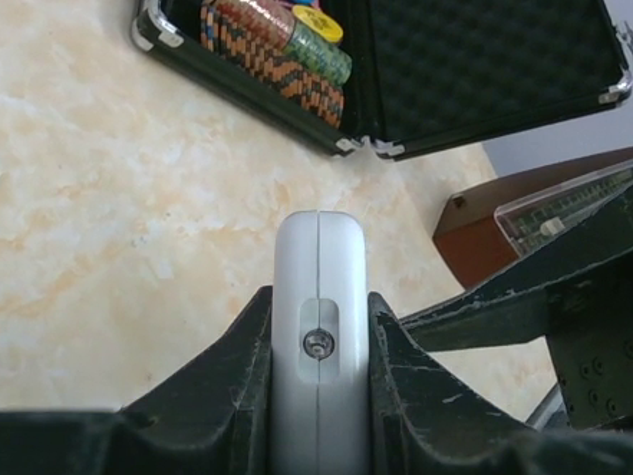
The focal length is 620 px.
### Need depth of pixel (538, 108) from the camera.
About 49.5 cm.

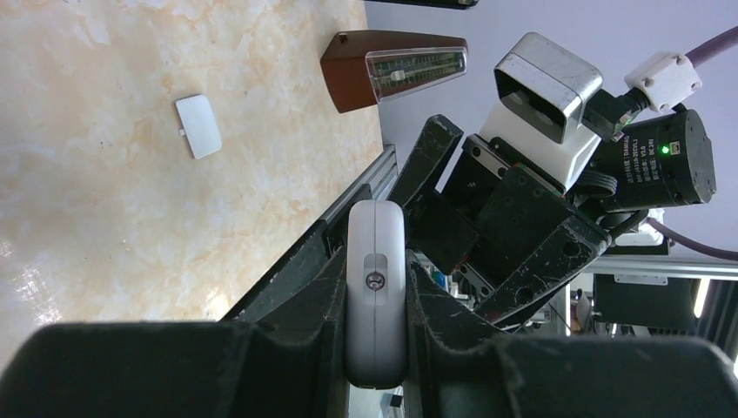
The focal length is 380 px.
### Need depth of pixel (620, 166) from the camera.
About 22.8 cm.

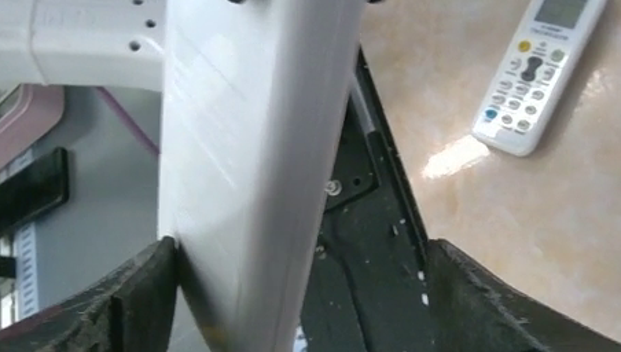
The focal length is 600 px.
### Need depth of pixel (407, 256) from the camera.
About 45.3 cm.

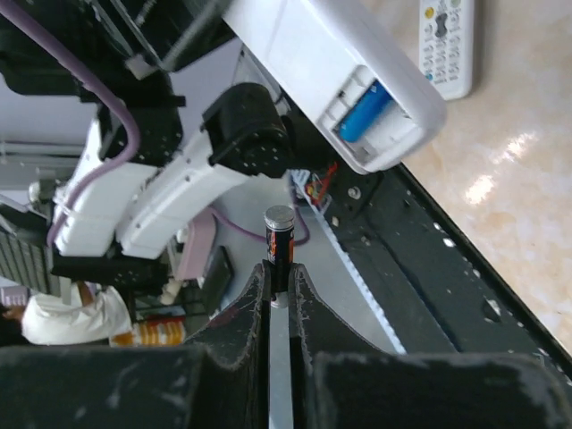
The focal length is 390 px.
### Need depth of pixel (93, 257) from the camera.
About 46.1 cm.

